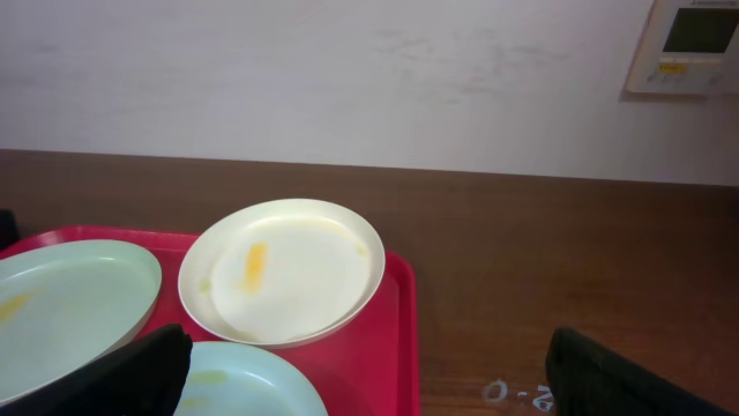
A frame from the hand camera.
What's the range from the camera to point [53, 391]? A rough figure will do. Approx. 6cm.
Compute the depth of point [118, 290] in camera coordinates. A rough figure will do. Approx. 35cm.
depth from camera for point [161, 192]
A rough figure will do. Approx. 53cm.
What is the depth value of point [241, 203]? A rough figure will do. Approx. 51cm.
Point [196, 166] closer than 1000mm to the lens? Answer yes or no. Yes.
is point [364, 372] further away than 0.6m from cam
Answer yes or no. No.
